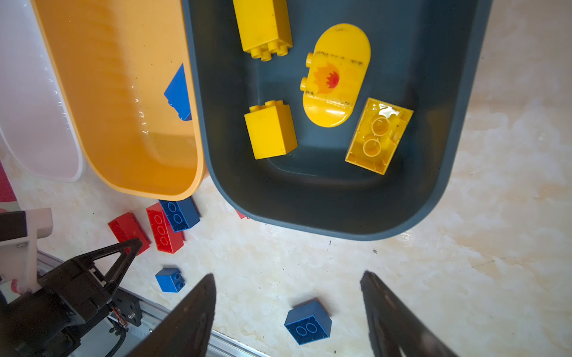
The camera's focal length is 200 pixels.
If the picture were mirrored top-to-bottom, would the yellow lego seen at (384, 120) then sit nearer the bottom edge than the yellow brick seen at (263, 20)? no
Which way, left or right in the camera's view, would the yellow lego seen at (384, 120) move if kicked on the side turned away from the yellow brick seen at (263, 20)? left
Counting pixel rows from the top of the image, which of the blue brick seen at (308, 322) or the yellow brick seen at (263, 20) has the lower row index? the yellow brick
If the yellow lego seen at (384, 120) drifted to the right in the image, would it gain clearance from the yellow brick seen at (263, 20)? yes
